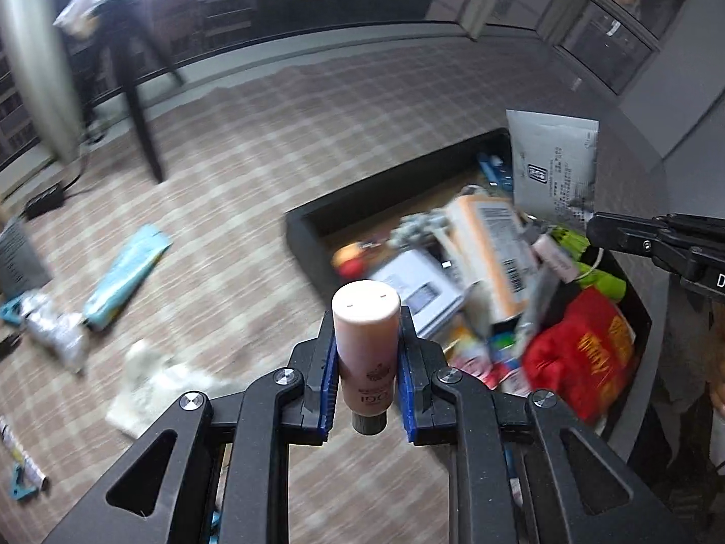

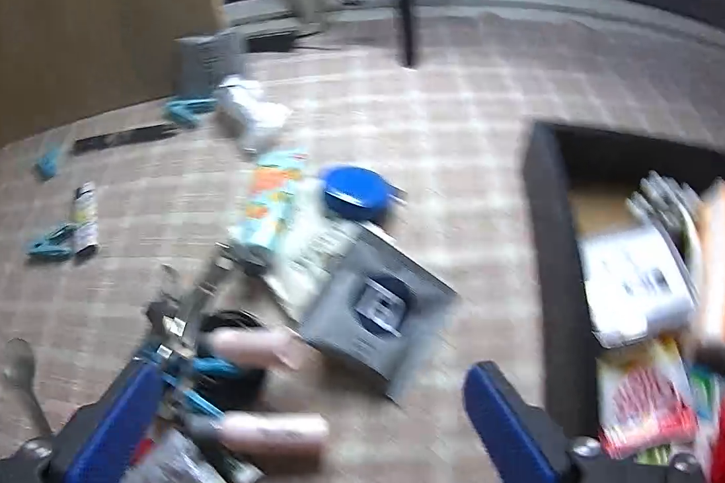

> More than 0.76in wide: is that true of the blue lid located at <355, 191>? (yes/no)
yes
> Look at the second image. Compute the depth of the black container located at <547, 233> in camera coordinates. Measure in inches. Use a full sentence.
Measured from the camera, the black container located at <547, 233> is 8.4in away.
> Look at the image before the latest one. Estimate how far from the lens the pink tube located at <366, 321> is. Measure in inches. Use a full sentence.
The z-distance from the camera to the pink tube located at <366, 321> is 3.2in.
